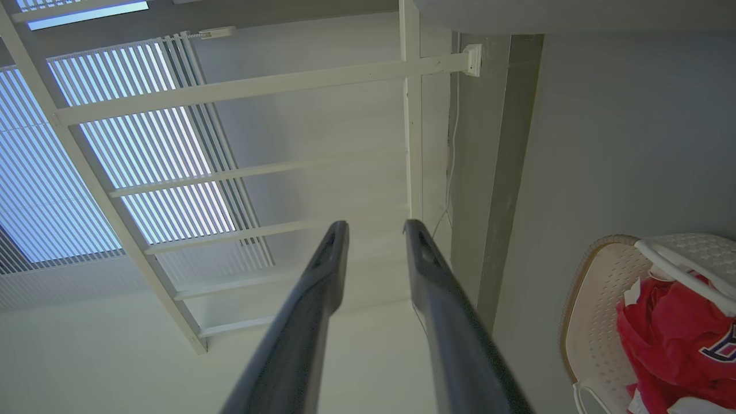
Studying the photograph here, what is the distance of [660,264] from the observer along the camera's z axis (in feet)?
0.860

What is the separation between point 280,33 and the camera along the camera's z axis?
2.707ft

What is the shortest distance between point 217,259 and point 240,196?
32.6 cm

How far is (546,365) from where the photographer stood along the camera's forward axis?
2.389 ft

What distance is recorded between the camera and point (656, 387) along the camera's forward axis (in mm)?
350

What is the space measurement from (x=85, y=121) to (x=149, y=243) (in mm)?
454

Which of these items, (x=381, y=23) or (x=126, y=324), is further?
(x=126, y=324)

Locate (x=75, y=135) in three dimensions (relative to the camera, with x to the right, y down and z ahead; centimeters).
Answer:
(-75.5, -18.4, 68.9)

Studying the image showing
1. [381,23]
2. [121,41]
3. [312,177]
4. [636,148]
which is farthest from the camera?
[312,177]

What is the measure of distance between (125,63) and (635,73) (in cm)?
106.5

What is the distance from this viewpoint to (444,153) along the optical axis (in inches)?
40.81

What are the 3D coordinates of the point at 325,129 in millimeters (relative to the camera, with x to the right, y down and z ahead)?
(-146, -268, 972)

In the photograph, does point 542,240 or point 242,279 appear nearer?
point 542,240

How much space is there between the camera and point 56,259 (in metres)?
1.050

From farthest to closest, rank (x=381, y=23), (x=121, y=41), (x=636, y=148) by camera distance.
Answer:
(x=381, y=23) > (x=121, y=41) > (x=636, y=148)

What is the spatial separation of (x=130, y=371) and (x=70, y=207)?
2.431 ft

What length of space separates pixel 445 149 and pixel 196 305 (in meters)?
1.192

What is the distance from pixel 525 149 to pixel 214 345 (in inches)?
53.65

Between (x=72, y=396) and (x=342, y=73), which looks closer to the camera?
(x=342, y=73)

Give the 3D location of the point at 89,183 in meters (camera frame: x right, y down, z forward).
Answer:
(-0.774, -0.064, 0.750)

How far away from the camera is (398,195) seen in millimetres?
1129

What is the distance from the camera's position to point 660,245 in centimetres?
28.2

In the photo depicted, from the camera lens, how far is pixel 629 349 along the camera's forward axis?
1.338 feet
